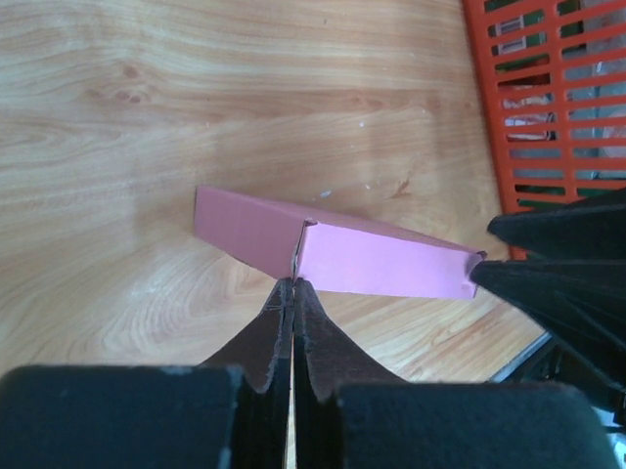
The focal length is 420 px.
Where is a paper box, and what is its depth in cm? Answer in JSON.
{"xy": [356, 254], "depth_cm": 15.8}
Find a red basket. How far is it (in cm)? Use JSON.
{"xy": [589, 63], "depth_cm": 28.2}
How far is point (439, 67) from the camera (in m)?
0.320
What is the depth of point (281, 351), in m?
0.086
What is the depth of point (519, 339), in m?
0.451
